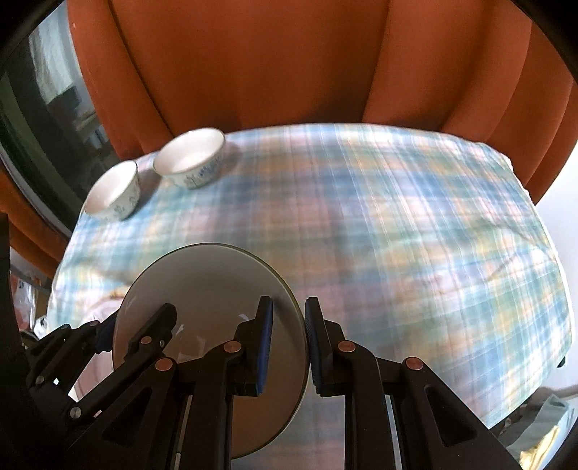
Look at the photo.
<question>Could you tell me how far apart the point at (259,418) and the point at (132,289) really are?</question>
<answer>I'd say 10.7 cm.</answer>
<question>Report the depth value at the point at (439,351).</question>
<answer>Around 19.9 cm.</answer>
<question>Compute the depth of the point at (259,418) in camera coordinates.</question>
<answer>It's roughly 8.8 cm from the lens.</answer>
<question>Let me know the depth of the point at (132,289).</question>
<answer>The camera is 11.6 cm from the point at (132,289).</answer>
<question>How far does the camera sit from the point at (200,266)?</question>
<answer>Maybe 12.4 cm.</answer>
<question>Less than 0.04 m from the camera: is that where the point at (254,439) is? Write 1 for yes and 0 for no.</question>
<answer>0</answer>
